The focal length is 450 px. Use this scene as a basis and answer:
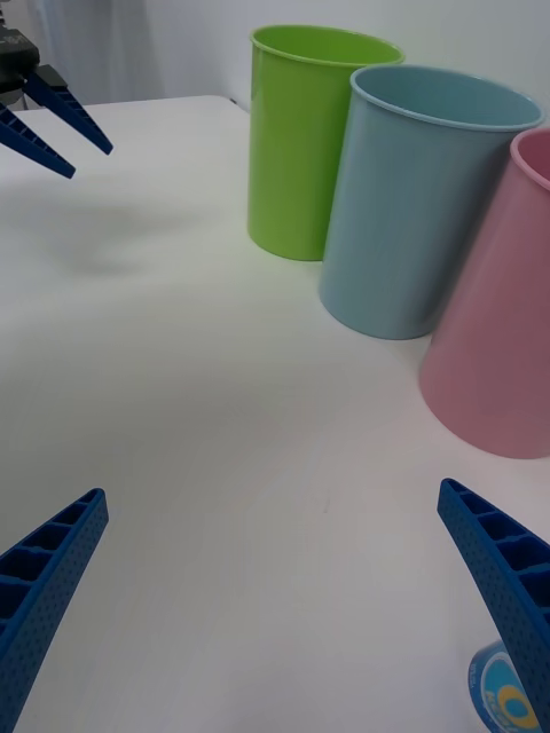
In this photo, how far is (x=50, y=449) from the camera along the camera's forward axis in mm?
360

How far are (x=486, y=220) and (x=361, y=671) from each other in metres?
0.320

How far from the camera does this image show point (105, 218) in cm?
60.4

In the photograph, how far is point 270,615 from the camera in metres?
0.291

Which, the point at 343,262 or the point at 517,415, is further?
the point at 343,262

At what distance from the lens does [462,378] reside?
375 millimetres

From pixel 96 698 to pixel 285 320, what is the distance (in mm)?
359

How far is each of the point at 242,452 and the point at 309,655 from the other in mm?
153

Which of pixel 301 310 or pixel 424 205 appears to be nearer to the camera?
pixel 424 205

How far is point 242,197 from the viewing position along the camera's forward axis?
67.7cm

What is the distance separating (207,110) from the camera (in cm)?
92.4

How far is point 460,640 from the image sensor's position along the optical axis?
11.39 inches

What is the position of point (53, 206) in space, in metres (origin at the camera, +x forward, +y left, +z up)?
(0.613, 0.298, 0.225)

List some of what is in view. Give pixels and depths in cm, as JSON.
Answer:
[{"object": "can", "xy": [500, 695], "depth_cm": 23.9}]

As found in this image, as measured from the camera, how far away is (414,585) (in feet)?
1.021

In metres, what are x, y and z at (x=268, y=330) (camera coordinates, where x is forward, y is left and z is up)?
(0.478, 0.002, 0.042)

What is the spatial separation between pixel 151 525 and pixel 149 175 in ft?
1.870

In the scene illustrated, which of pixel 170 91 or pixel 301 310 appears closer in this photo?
pixel 301 310
